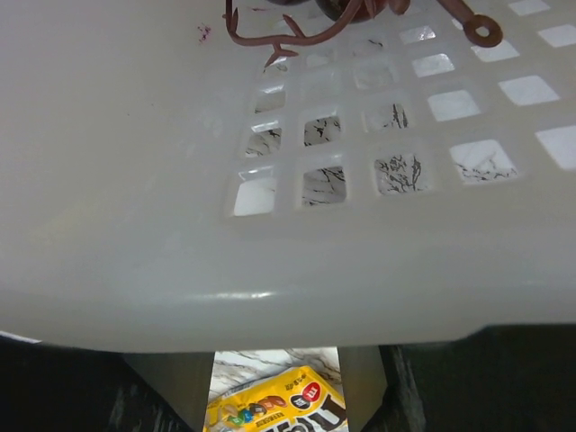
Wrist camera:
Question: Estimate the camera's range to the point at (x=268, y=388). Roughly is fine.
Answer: 225 mm

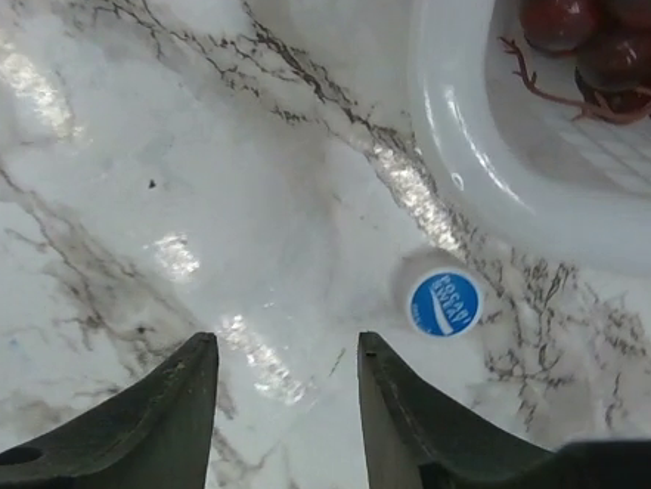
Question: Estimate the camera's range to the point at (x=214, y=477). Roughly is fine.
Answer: 240 mm

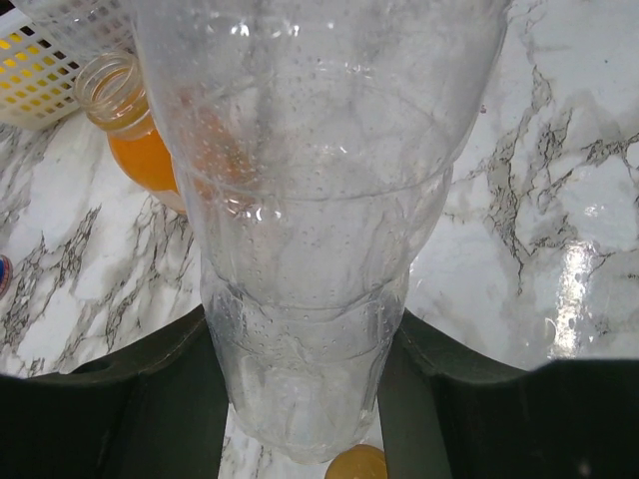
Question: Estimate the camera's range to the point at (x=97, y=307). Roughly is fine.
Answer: 284 mm

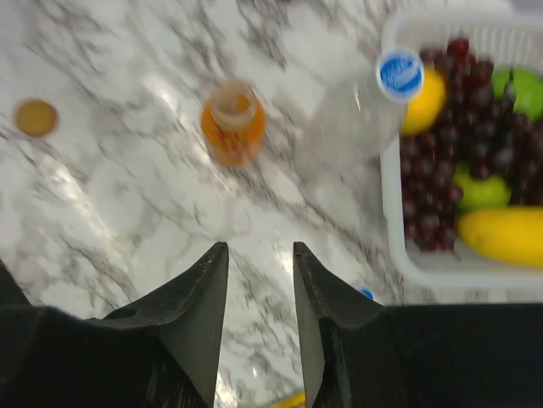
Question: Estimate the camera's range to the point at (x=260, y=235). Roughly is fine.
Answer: 378 mm

